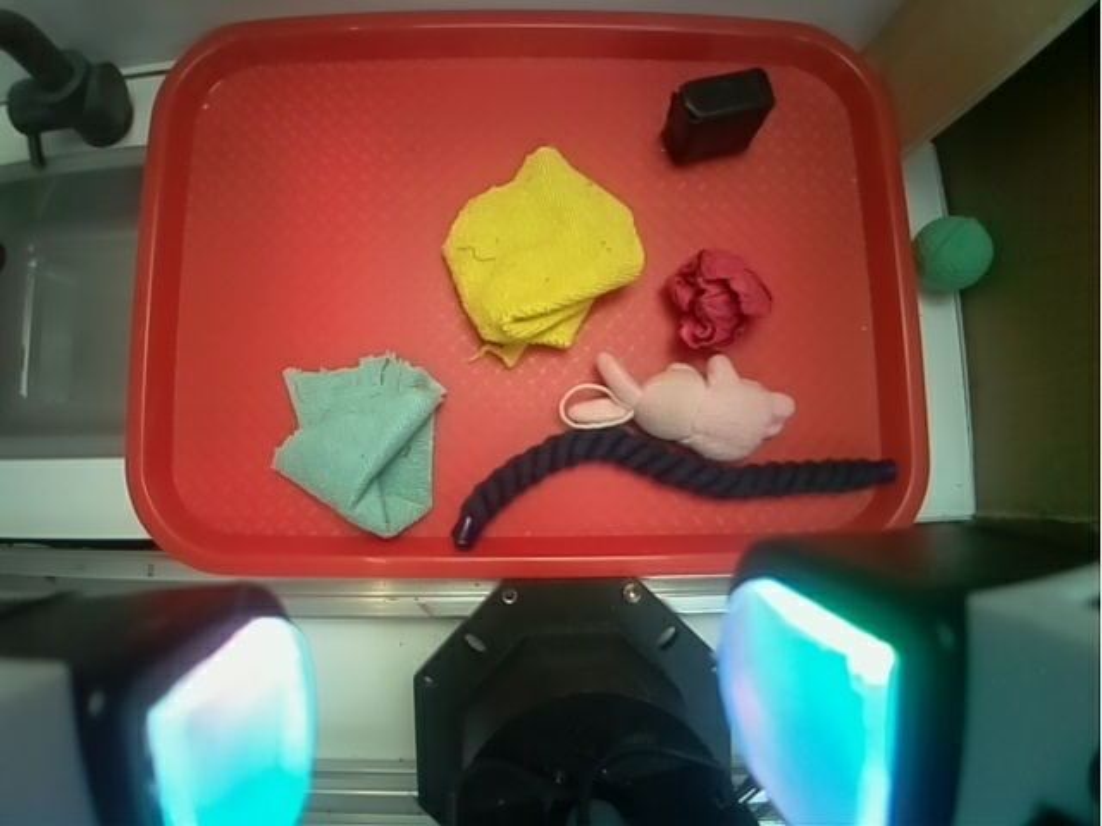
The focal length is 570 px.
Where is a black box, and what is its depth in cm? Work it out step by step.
Position in the image: (718, 116)
Edge pixels: (663, 129), (774, 103)
Span in the image = sqrt((774 - 663)^2 + (129 - 103)^2) = 114 px
Physical span ≈ 5.6 cm
Depth = focal length * physical span / span in the image = 570 * 5.6 / 114 = 28.0 cm
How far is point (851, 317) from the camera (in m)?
0.305
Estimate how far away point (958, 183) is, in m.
0.303
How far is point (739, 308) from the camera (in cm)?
27.3
